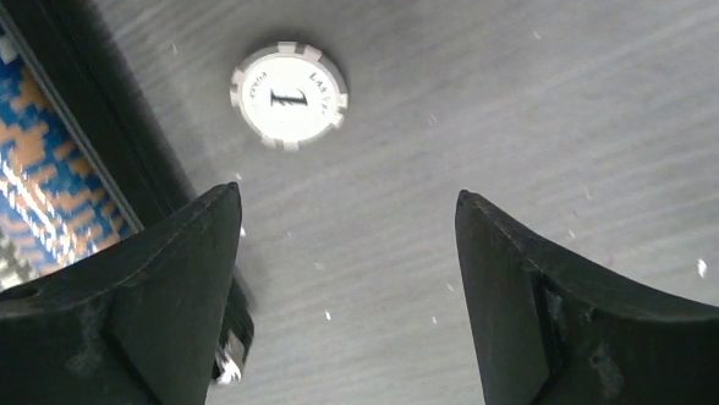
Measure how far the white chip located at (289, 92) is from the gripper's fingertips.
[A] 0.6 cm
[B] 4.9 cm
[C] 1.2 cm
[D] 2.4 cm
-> B
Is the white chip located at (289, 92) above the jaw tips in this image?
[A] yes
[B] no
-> A
